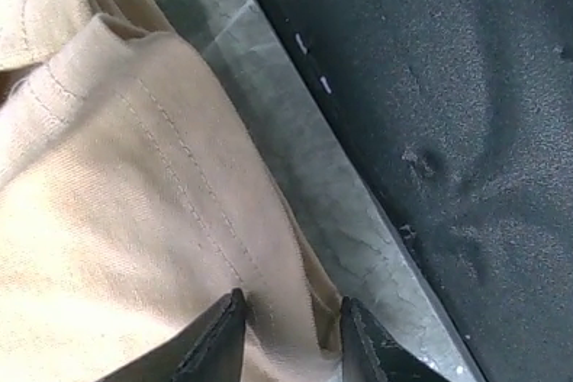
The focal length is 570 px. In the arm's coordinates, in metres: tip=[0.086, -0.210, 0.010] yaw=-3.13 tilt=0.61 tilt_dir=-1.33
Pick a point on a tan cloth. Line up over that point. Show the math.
Tan cloth: at (31, 253)
Spot straight below the gripper: (291, 309)
Error right in the picture ≈ -0.068 m
Error up in the picture ≈ 0.014 m
Picture right, in the arm's axes = (cos(yaw), sin(yaw)) = (cos(-3.13), sin(-3.13)) = (-1.000, -0.012)
Picture up, in the arm's axes = (-sin(yaw), cos(yaw)) = (0.012, -1.000)
Move = error right × picture right + error up × picture up = -0.068 × (-1.000, -0.012) + 0.014 × (0.012, -1.000) = (0.068, -0.013) m
Target = tip + move = (0.086, -0.210) + (0.068, -0.013) = (0.154, -0.223) m
Length of the move = √(0.068² + (-0.013)²) = 0.069 m
Lined up before the move (within 0.02 m)? 0.069 ≥ 0.02, so no
